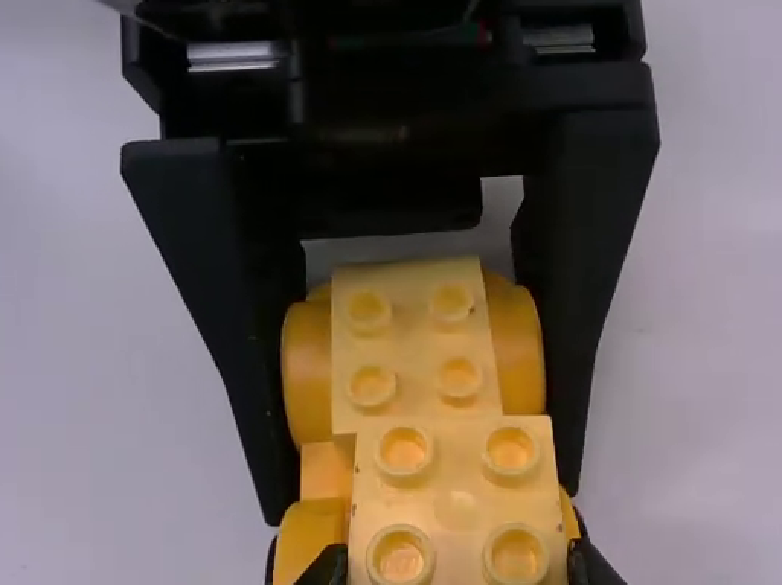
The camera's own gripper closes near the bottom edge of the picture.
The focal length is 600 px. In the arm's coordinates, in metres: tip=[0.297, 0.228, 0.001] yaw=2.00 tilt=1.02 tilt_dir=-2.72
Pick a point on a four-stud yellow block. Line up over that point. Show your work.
Four-stud yellow block: at (459, 581)
Where the gripper would land: (462, 576)
Offset right in the image ≈ 0.000 m
Offset up in the image ≈ -0.002 m
Image right, in the arm's axes = (cos(yaw), sin(yaw)) = (cos(2.00), sin(2.00)) = (-0.416, 0.909)
Image up, in the arm's axes = (-sin(yaw), cos(yaw)) = (-0.909, -0.416)
Move = offset right * image right + offset up * image up = 0.000 * (-0.416, 0.909) + (-0.002) * (-0.909, -0.416) = (0.002, 0.001) m
New position = tip + move = (0.297, 0.228) + (0.002, 0.001) = (0.299, 0.229) m
Length of the move = sqrt(0.002^2 + 0.001^2) = 0.002 m
Lined up already (within 0.02 m)? 0.002 < 0.02, so yes
